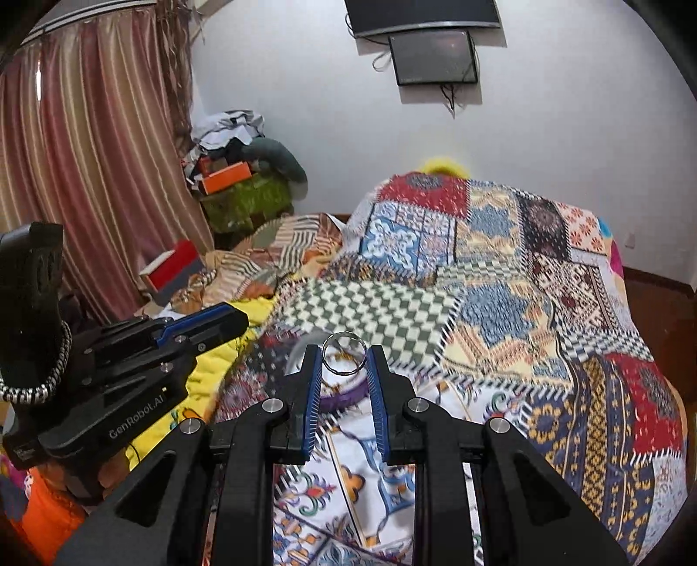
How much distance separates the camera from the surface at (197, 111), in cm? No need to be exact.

~154 cm

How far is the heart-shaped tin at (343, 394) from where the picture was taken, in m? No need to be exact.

~0.26 m

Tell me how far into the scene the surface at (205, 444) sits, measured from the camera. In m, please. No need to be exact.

~0.06 m

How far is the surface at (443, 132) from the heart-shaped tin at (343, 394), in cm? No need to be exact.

~134 cm

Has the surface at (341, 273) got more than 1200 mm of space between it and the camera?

No

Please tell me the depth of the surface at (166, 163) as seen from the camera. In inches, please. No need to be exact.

~53 in

